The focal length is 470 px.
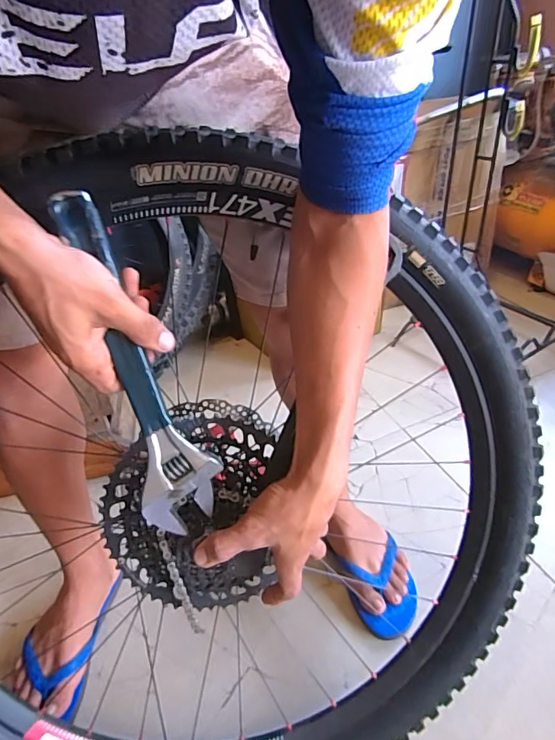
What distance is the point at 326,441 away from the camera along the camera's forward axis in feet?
1.227

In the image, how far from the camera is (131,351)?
387 millimetres

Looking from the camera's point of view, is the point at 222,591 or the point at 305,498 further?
the point at 222,591

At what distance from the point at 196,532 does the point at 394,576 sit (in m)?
0.428

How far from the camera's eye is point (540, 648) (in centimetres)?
64.9

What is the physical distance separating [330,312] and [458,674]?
0.457 m

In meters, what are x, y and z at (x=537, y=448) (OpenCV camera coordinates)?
(0.278, 0.084, 0.503)

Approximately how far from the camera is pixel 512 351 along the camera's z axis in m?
0.483

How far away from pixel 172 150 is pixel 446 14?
0.802ft

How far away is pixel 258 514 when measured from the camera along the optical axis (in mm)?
385

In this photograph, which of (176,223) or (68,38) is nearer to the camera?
(68,38)

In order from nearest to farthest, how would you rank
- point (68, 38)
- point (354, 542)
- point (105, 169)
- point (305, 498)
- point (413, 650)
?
point (68, 38) < point (305, 498) < point (105, 169) < point (413, 650) < point (354, 542)

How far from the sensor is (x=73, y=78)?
23.2cm

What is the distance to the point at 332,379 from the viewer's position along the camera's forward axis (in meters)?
0.378

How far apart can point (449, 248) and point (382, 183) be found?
5.74 inches

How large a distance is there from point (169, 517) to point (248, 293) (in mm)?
262

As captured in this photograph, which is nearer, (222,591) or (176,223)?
(222,591)

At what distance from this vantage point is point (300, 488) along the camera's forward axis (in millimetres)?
375

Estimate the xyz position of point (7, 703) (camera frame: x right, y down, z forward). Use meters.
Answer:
(-0.284, 0.350, 0.494)

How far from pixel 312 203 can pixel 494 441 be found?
1.067 ft

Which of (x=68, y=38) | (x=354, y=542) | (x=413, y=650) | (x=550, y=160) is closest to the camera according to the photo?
(x=68, y=38)

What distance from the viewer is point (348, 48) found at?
25.6 centimetres

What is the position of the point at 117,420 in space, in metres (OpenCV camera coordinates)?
(-0.332, 0.105, 0.976)
